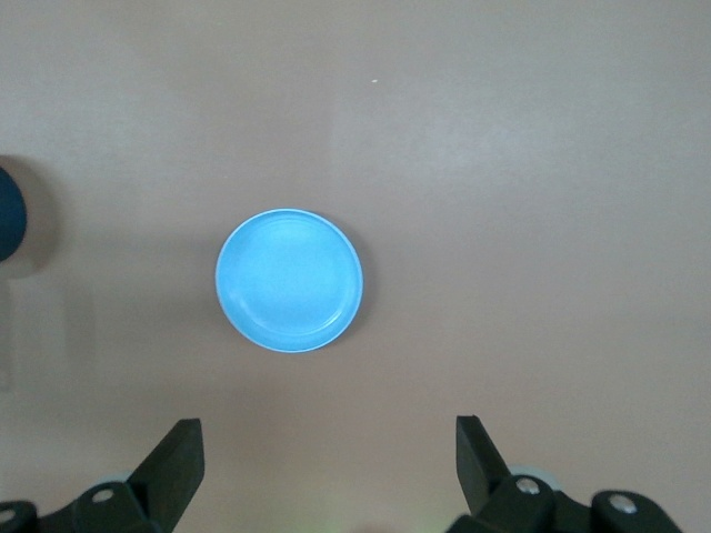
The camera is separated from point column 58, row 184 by 0.597m.
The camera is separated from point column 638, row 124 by 0.532m.
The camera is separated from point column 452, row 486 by 0.644m.
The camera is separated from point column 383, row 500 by 0.656m.
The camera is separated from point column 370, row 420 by 0.632m.
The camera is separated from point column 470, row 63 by 0.533m.
